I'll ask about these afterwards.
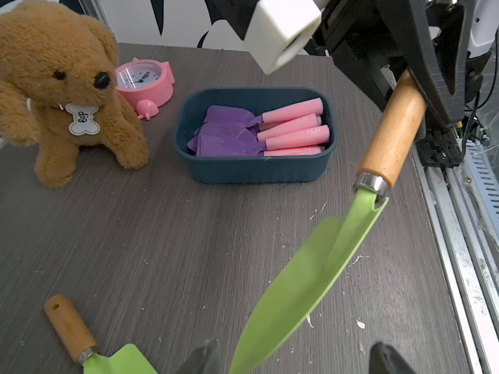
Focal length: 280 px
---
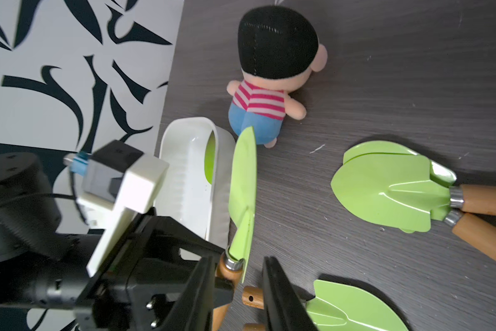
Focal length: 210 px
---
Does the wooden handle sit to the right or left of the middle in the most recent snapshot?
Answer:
right
